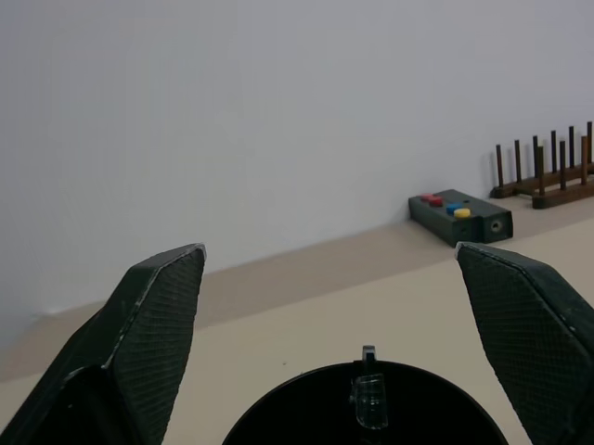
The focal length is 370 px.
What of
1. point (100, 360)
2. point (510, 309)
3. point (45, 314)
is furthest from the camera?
point (45, 314)

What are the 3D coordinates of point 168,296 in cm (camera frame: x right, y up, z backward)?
(-2.7, -1.5, -7.7)

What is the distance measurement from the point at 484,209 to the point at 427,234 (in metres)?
0.096

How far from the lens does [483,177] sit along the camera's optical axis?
2.154 feet

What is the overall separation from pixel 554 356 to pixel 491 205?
1.673 feet

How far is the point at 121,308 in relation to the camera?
0.065 meters

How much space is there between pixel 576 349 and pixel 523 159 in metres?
0.713

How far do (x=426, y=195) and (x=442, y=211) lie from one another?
0.083 m

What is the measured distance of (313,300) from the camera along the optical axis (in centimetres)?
43.8

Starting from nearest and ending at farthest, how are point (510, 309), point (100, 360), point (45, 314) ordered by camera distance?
point (100, 360) < point (510, 309) < point (45, 314)

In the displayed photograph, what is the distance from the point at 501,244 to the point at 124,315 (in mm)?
509

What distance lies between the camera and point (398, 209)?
0.647 metres

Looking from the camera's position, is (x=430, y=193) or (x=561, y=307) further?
(x=430, y=193)

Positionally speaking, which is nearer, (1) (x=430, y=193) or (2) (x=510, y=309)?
(2) (x=510, y=309)

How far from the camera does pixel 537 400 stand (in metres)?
0.070

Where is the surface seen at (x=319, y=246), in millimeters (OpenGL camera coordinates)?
(37, -36, -621)

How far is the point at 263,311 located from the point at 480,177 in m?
0.470

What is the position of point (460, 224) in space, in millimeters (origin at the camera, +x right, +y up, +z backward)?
(221, 0, -496)

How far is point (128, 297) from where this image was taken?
0.221 feet

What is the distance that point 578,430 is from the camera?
0.061 meters

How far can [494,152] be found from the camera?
2.126 ft

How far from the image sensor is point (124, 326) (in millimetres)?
61

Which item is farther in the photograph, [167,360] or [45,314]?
[45,314]
